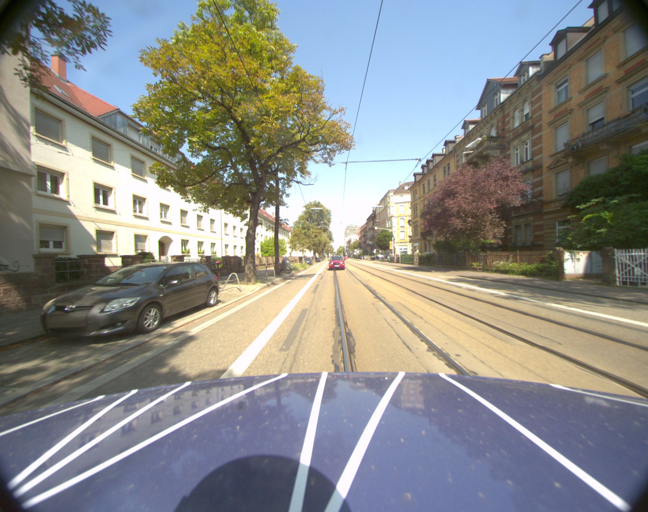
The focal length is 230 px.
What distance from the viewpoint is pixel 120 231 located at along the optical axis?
1590 cm

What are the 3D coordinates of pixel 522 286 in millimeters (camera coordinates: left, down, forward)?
(-8798, 1248, 10157)

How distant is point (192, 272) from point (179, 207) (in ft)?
62.9

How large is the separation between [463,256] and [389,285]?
14497 millimetres

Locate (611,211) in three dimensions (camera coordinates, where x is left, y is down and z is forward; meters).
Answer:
(-14.10, -2.29, 11.21)

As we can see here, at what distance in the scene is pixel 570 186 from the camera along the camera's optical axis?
53.8 feet

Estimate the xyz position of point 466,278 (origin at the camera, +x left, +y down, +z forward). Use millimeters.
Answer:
(-8415, 1191, 13530)

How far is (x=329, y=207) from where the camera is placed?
5753cm

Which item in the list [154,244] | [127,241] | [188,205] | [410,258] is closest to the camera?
[127,241]

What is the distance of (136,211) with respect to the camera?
691 inches

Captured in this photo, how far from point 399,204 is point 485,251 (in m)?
50.3

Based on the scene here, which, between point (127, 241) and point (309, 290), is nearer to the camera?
point (309, 290)

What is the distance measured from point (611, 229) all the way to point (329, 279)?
14.4 meters

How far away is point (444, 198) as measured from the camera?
19997 mm

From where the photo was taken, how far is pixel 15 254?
20.8 ft

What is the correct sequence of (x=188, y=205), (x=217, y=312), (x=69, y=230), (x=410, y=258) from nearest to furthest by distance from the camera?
(x=217, y=312) < (x=69, y=230) < (x=188, y=205) < (x=410, y=258)

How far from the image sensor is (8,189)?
20.5 feet

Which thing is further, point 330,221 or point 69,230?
point 330,221

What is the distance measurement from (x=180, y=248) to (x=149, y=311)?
19.9 m

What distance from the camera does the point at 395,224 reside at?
66.7 metres

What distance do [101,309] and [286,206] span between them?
1198cm

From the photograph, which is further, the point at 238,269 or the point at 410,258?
the point at 410,258

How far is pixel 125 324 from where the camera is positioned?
435 centimetres
